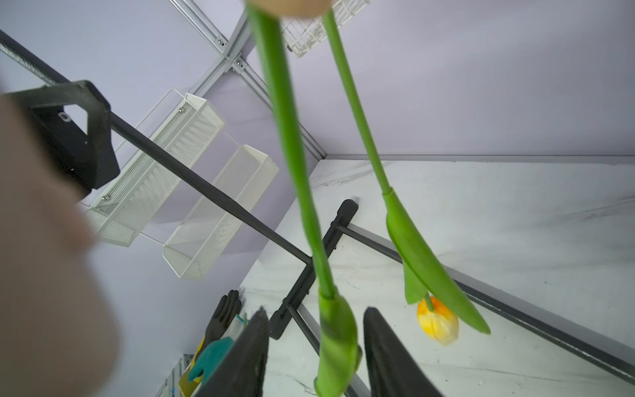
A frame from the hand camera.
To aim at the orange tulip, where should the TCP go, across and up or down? That's 10.4 centimetres to the right and 8.3 centimetres down.
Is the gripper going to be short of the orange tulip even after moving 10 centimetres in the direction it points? no
